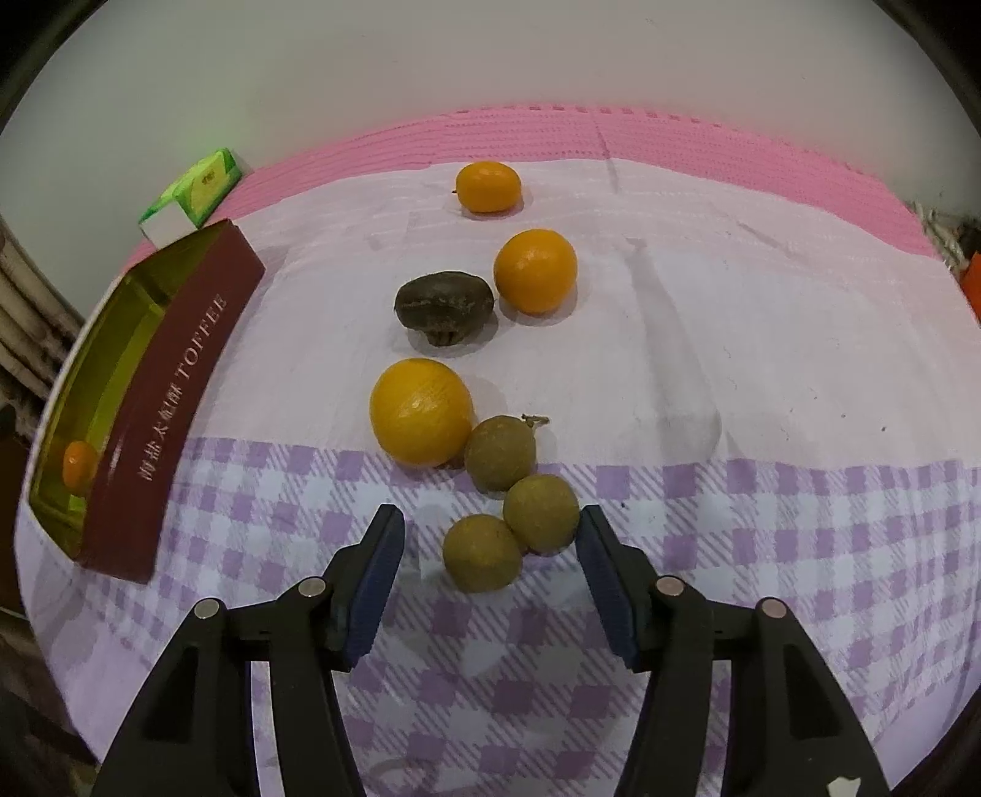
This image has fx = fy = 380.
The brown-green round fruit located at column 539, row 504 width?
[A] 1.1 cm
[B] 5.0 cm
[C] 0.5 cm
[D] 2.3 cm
D

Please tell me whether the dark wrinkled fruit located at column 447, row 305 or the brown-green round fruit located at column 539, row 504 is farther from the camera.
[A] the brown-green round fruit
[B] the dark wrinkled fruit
B

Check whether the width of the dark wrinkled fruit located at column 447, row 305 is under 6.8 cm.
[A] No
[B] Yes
B

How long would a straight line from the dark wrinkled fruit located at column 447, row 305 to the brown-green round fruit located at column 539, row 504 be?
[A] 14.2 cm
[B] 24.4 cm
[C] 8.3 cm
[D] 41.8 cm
C

